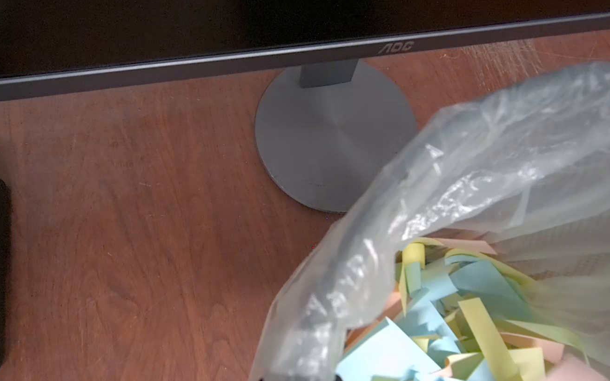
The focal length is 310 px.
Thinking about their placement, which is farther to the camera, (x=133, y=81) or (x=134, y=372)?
(x=134, y=372)

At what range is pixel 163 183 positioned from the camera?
13.46 inches

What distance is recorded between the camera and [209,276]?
0.316 metres

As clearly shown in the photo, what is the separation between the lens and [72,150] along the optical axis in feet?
1.131

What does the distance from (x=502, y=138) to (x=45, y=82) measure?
21.8 centimetres

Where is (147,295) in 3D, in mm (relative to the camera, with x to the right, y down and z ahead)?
(-156, 98, 306)

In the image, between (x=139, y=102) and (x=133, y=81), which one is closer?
(x=133, y=81)

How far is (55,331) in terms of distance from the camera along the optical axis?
28.9cm

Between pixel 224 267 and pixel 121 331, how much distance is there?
0.360 feet

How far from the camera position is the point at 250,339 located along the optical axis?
0.301 m

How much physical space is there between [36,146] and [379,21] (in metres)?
0.375

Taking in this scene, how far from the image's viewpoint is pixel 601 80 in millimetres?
102

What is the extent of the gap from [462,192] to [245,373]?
0.268 meters

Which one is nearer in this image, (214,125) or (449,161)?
(449,161)

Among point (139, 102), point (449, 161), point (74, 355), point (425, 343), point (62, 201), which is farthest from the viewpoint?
point (139, 102)

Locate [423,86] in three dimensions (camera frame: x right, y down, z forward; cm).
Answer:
(14.9, -12.2, 40.3)

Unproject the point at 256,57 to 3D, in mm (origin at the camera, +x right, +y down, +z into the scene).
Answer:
(-28, -71, 184)

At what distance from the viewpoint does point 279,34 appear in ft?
0.590

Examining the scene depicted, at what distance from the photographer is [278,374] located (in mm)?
70

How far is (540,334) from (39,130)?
1.590ft

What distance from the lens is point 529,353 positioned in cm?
17.0

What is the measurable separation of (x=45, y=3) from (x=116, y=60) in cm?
3.6

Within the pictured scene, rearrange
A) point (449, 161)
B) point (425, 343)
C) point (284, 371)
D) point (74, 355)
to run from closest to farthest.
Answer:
point (284, 371), point (449, 161), point (425, 343), point (74, 355)
